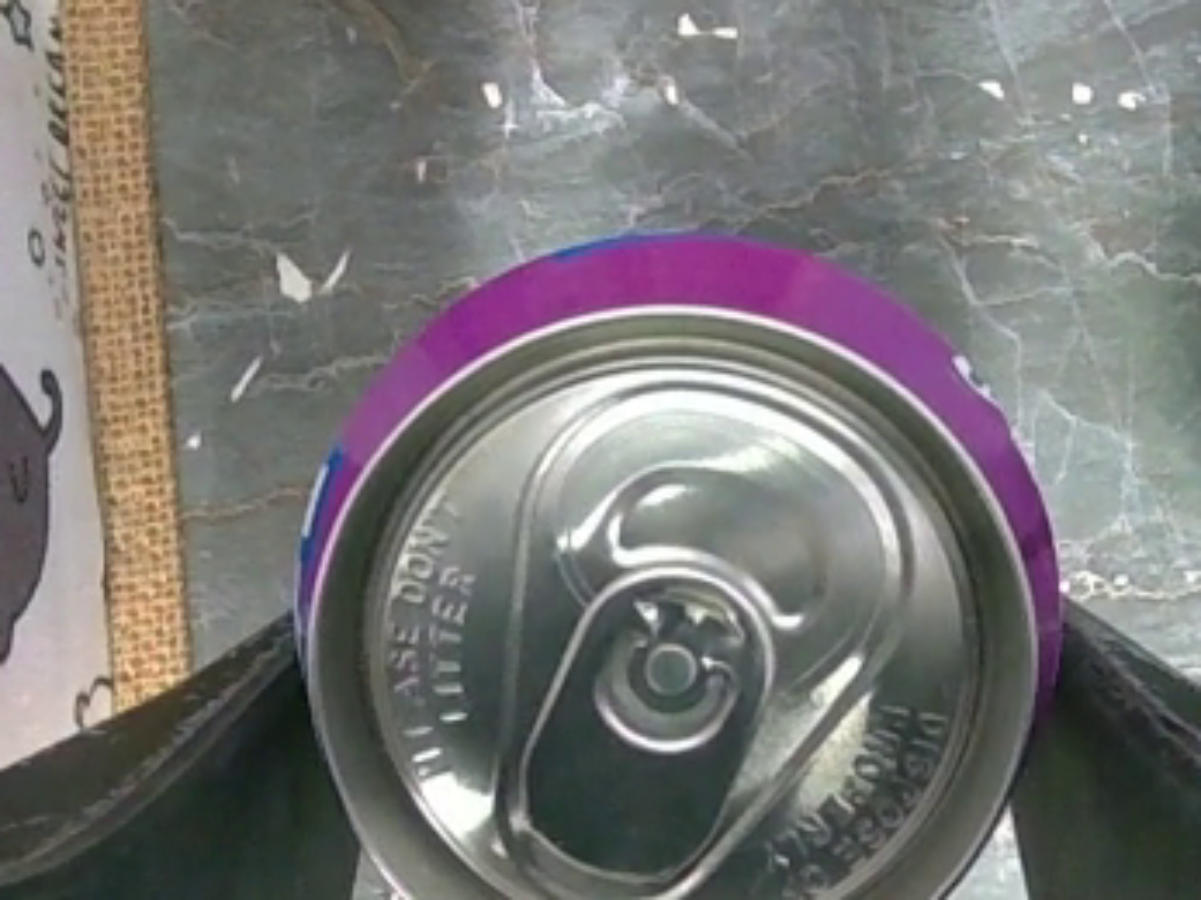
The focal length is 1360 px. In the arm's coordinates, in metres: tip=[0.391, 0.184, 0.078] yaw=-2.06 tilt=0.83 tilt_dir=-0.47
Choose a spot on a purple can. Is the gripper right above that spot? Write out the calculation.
Purple can: at (676, 593)
Spot straight below the gripper: (685, 628)
Gap right in the image ≈ 0.001 m
Gap up in the image ≈ 0.009 m
Image right, in the arm's axes = (cos(yaw), sin(yaw)) = (cos(-2.06), sin(-2.06)) = (-0.470, -0.883)
Image up, in the arm's axes = (-sin(yaw), cos(yaw)) = (0.883, -0.470)
Move = gap right * image right + gap up * image up = 0.001 * (-0.470, -0.883) + 0.009 * (0.883, -0.470) = (0.007, -0.005) m
Target = tip + move = (0.391, 0.184) + (0.007, -0.005) = (0.398, 0.179) m
Distance to move = sqrt(0.007^2 + (-0.005)^2) = 0.009 m
Lined up (within 0.02 m)? 0.009 < 0.02, so yes
